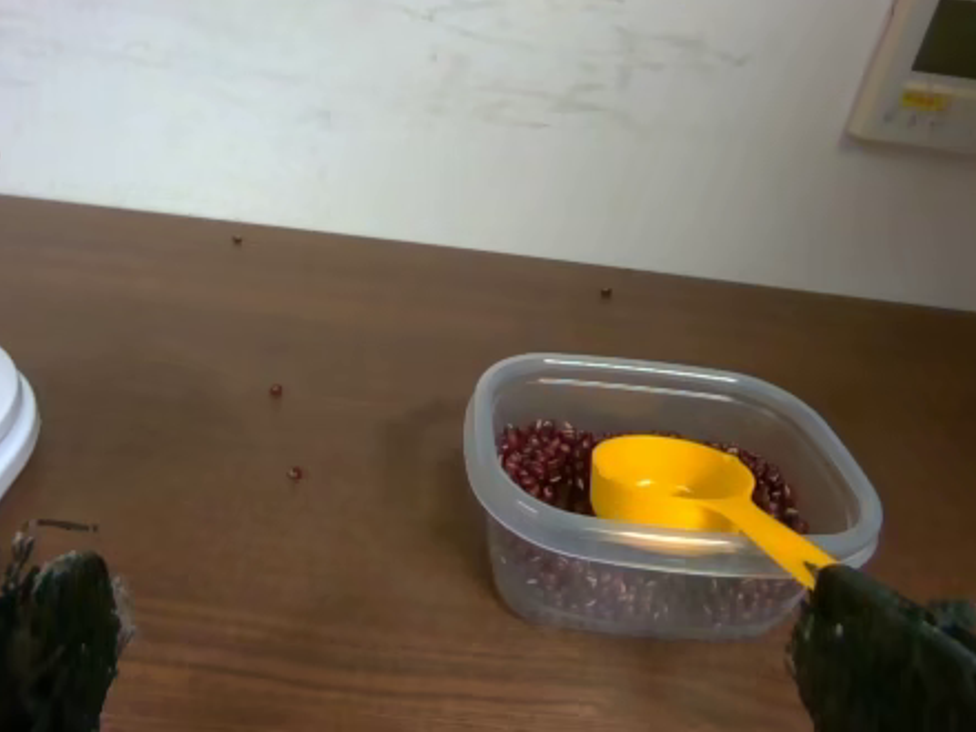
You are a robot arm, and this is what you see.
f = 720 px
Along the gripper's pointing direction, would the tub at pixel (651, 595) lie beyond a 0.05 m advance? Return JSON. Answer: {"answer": true}
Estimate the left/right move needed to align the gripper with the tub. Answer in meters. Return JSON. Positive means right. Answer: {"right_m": 0.069}
